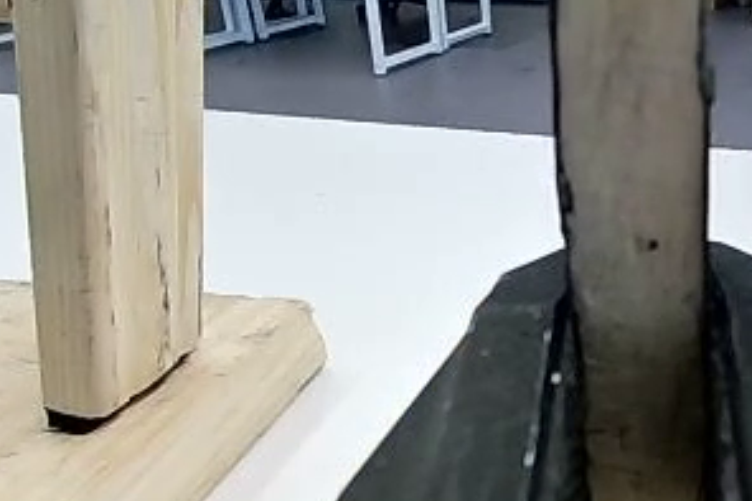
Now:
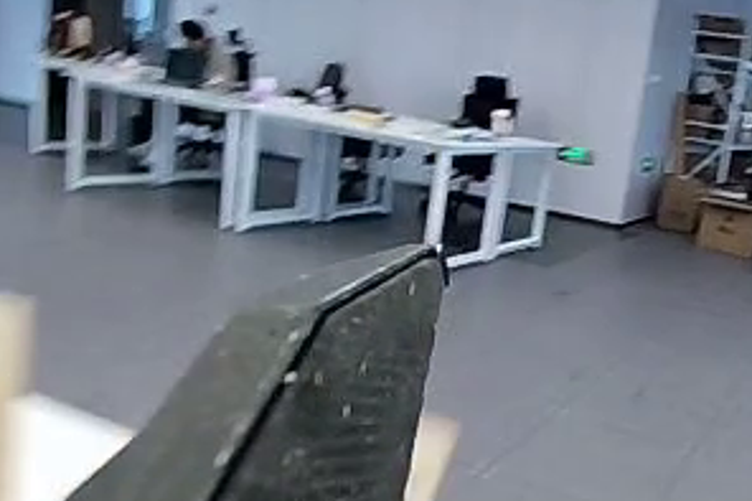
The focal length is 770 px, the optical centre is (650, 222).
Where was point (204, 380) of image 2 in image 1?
on the gripper
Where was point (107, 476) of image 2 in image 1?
on the gripper
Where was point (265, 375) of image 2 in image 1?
on the gripper
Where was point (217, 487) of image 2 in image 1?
on the gripper
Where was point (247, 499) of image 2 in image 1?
on the gripper
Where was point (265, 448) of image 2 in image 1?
on the gripper
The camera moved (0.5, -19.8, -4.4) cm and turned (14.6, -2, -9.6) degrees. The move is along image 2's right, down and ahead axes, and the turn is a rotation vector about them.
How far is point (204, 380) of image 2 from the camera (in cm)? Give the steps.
Same point in image 1: it moves with the camera, so can't triangulate
Depth by eye: about 6.3 cm
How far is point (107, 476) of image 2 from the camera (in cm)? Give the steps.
Same point in image 1: it moves with the camera, so can't triangulate
Depth by eye: about 5.6 cm
